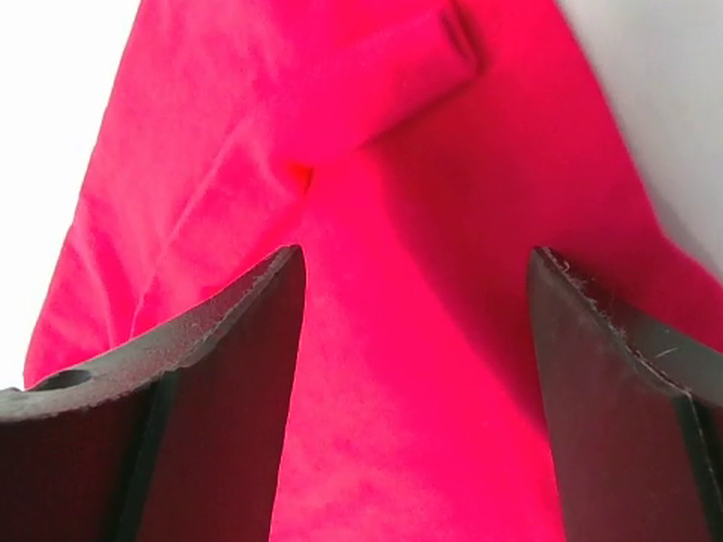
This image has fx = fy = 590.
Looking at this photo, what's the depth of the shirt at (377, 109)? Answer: I'd estimate 0.149m.
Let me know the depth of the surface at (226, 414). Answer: Around 0.094m.
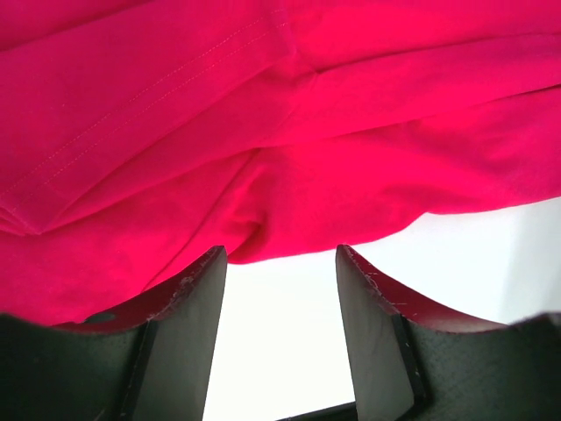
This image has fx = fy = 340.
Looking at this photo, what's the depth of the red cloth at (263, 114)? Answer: I'd estimate 0.187m.
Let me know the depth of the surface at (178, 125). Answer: Around 0.171m.
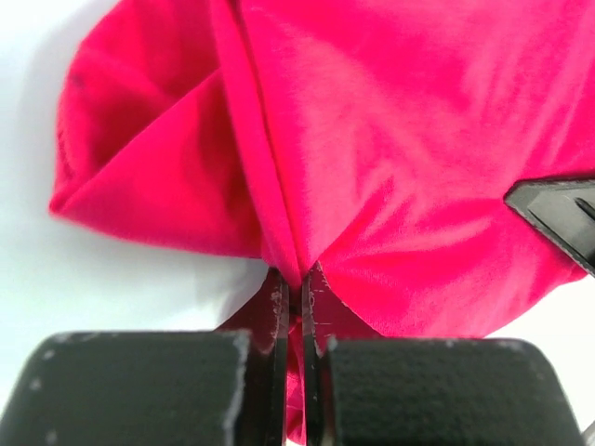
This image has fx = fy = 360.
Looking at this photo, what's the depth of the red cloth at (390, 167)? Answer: I'd estimate 0.149m.
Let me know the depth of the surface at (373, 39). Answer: Around 0.132m.
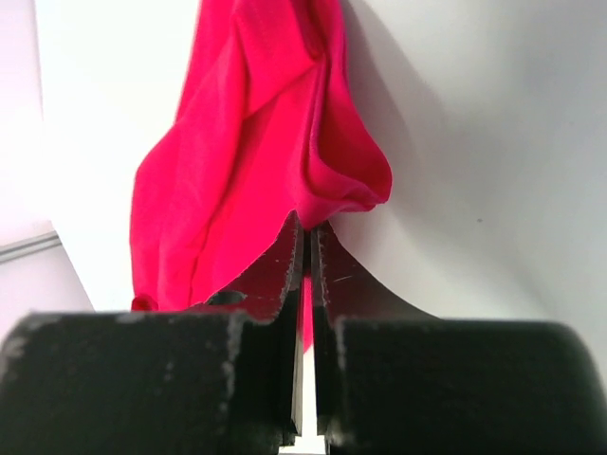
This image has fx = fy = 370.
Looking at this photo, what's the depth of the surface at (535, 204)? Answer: I'd estimate 0.144m.
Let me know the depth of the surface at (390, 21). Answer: Around 0.169m.
